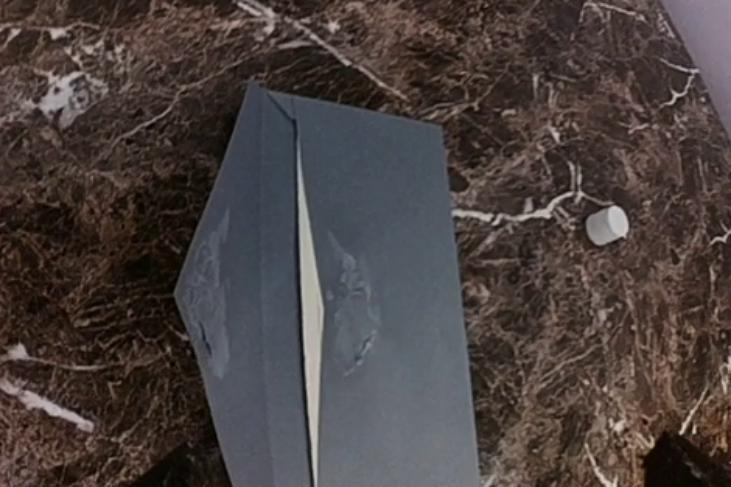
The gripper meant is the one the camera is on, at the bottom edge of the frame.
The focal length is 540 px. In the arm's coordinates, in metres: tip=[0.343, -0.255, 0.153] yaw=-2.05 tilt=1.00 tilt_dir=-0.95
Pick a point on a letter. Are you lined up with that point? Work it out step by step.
Letter: at (308, 282)
Where the gripper would land, going straight down: (236, 439)
Error right in the picture ≈ 0.030 m
Error up in the picture ≈ 0.074 m
Picture right, in the arm's axes = (cos(yaw), sin(yaw)) = (cos(-2.05), sin(-2.05)) = (-0.461, -0.887)
Picture up, in the arm's axes = (-sin(yaw), cos(yaw)) = (0.887, -0.461)
Move = error right × picture right + error up × picture up = 0.030 × (-0.461, -0.887) + 0.074 × (0.887, -0.461) = (0.052, -0.061) m
Goal = tip + move = (0.343, -0.255) + (0.052, -0.061) = (0.395, -0.316) m
Distance to move = √(0.052² + (-0.061)²) = 0.080 m
Lined up (within 0.02 m)? 0.080 ≥ 0.02, so no
